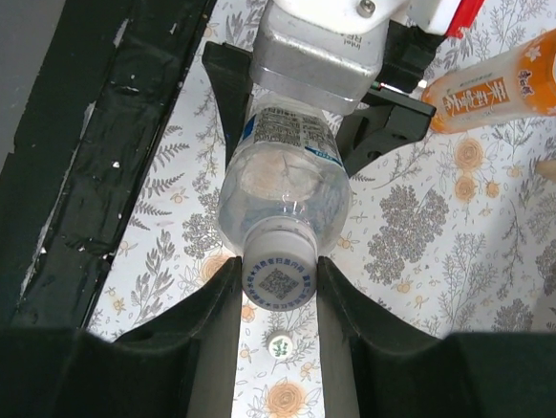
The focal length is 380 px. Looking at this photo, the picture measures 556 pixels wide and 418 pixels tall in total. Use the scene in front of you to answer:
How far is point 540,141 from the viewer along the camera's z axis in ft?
1.536

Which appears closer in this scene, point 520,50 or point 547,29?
point 520,50

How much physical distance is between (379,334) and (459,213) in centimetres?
43.2

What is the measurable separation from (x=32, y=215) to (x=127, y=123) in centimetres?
13.0

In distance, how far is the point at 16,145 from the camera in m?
0.365

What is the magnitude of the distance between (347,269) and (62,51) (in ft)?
1.218

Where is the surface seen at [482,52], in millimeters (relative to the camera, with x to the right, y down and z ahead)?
(245, -187, 444)

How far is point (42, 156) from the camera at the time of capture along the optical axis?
36.9cm

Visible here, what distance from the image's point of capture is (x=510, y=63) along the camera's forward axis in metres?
0.296

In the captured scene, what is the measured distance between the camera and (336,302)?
3.81 inches

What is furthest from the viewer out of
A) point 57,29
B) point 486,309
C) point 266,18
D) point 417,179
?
point 486,309

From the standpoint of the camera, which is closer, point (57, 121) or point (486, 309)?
point (57, 121)

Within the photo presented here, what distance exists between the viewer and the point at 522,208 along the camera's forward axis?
47.1 centimetres

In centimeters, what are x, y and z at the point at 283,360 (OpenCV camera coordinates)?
(0.6, 17.5, 43.0)

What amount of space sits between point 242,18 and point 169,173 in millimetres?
177

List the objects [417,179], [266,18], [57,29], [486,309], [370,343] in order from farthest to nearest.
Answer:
[486,309] > [417,179] > [57,29] > [266,18] > [370,343]

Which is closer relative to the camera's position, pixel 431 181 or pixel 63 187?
pixel 63 187

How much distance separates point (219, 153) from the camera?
0.400m

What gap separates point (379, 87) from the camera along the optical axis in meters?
0.179

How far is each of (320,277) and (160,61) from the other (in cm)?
33.3

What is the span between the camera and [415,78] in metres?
0.128

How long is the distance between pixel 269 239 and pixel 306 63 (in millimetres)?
63

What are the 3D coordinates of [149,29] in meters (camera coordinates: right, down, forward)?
(-0.129, -0.180, 0.380)
